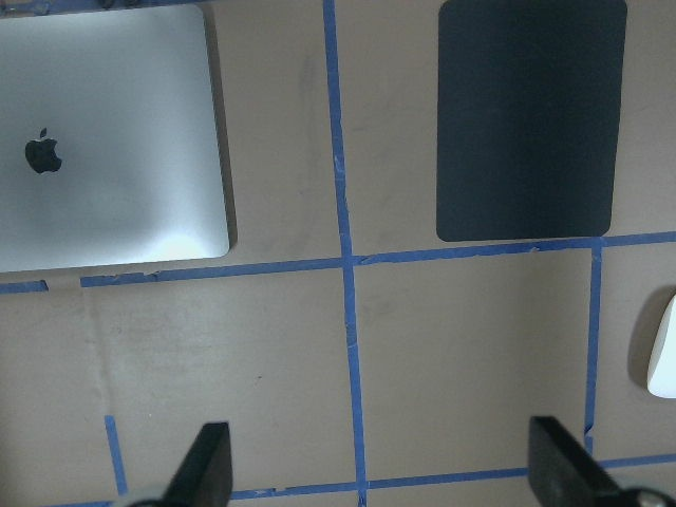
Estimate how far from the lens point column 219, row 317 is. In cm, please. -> About 46.9 centimetres
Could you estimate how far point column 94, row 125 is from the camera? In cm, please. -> About 42.3 centimetres
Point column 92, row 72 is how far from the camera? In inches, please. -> About 16.3 inches
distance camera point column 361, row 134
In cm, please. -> About 43.6 centimetres
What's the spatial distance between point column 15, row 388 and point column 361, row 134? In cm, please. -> About 41.4 centimetres
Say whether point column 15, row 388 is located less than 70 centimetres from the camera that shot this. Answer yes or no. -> Yes
